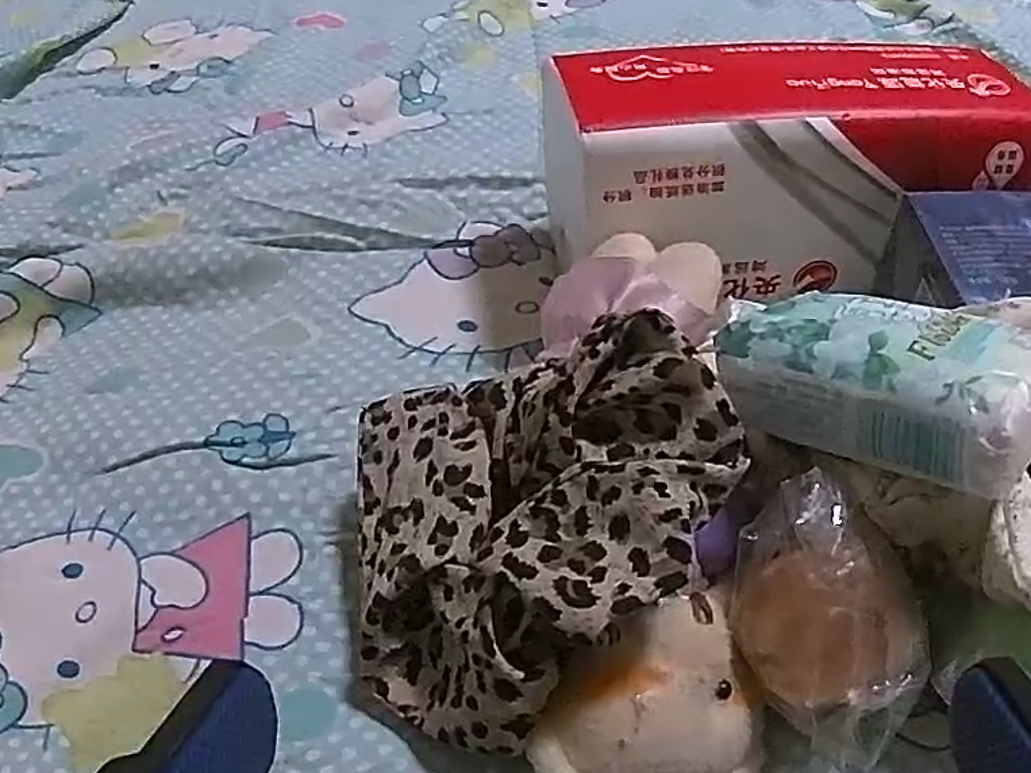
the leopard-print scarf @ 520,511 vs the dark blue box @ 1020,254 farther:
the dark blue box
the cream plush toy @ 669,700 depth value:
17.5cm
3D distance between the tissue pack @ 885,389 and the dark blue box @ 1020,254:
10.8cm
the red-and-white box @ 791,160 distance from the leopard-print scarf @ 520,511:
14.3cm
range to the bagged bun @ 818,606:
17.6cm
